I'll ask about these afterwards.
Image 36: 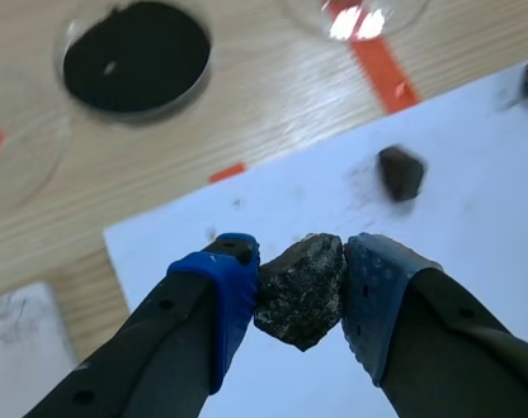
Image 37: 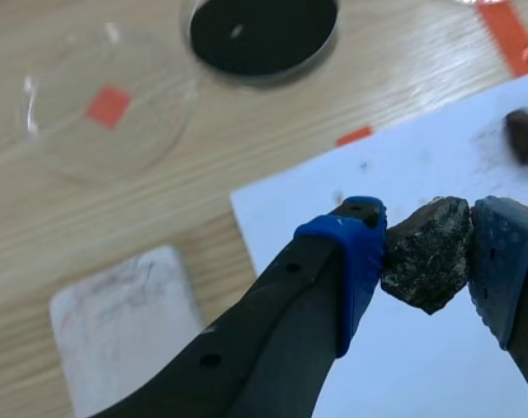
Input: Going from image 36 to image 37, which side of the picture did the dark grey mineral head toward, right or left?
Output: Right.
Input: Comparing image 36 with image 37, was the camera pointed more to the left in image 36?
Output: No.
